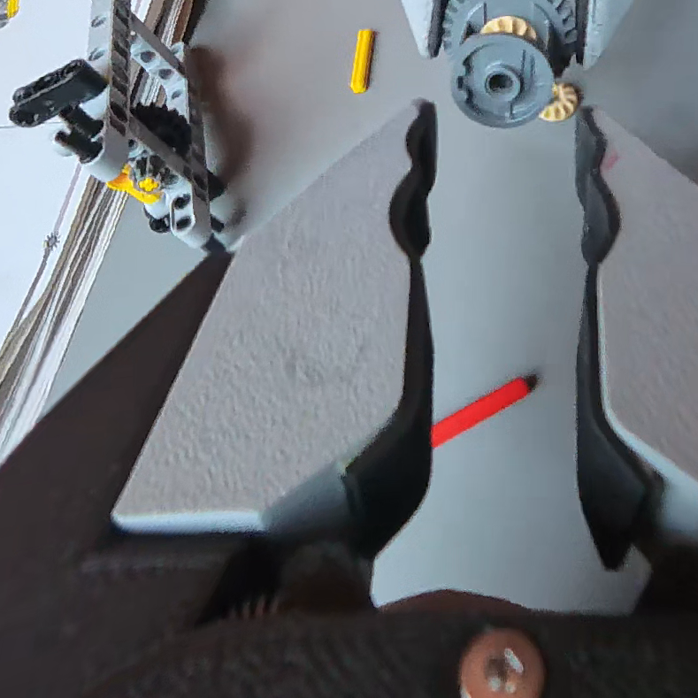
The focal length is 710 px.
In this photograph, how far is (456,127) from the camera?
0.653ft

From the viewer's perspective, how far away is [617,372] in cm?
7.5

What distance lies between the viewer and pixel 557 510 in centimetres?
16.3

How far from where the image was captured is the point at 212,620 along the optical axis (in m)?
0.07

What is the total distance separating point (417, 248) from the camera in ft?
0.36
